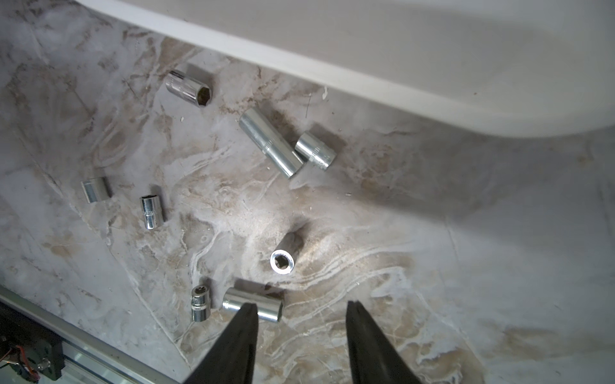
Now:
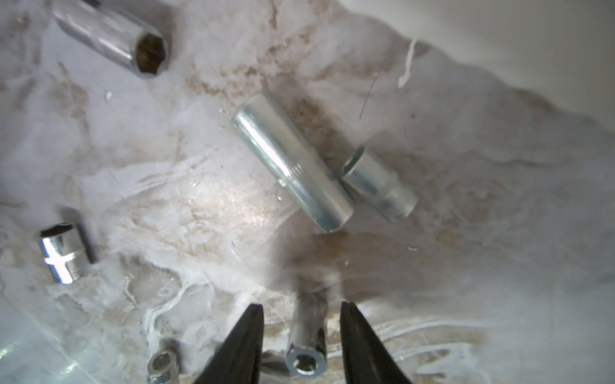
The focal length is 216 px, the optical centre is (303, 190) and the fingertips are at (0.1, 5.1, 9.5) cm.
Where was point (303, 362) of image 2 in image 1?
[281, 263]
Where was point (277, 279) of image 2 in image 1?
[270, 223]
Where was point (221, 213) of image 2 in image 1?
[236, 180]
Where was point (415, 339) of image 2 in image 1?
[363, 265]
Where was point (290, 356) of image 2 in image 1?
[274, 259]
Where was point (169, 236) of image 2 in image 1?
[208, 198]
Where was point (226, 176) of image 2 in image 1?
[239, 157]
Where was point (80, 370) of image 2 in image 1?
[147, 309]
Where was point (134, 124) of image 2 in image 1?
[193, 133]
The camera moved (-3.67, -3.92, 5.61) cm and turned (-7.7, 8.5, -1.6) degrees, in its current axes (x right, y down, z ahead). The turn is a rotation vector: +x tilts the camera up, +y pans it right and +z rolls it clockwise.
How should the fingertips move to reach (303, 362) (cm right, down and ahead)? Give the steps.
In image 1: (281, 263)
Lens distortion: small
Without the rotation = (281, 263) rotated by (7.7, -8.5, 1.6) degrees = (248, 232)
Shift in y = 232 − 362 = -130 px
Pixels from centre = 232 − 190 = 42 px
Depth = (focal length × move down − pixels from centre × move ahead) ÷ shift = (216 × (-3.92) − 42 × 5.61) ÷ (-130) = (-846.72 − 235.62) ÷ (-130) = -1082.34 ÷ (-130) = 8.3 cm
Right of the camera ≈ 0.0 cm
Down from the camera ≈ 6.2 cm
Offset = (right, down, depth) − fingertips = (0.0, 6.2, 8.3) − (0.1, 5.1, 9.5) = (-0.1, 1.1, -1.2) cm
Between the fingers? yes
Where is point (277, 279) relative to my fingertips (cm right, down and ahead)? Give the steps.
In image 1: (270, 223)
Lens distortion: small
Without the rotation = (270, 223) rotated by (7.7, -8.5, 1.6) degrees = (236, 193)
Shift in y = 193 − 279 = -86 px
Pixels from centre = 193 − 190 = 3 px
Depth = (focal length × move down − pixels from centre × move ahead) ÷ shift = (216 × (-3.92) − 3 × 5.61) ÷ (-86) = (-846.72 − 16.83) ÷ (-86) = -863.55 ÷ (-86) = 10.0 cm
Right of the camera ≈ -1.2 cm
Down from the camera ≈ 3.8 cm
Offset = (right, down, depth) − fingertips = (-1.2, 3.8, 10.0) − (0.1, 5.1, 9.5) = (-1.3, -1.3, 0.5) cm
Between the fingers? maybe
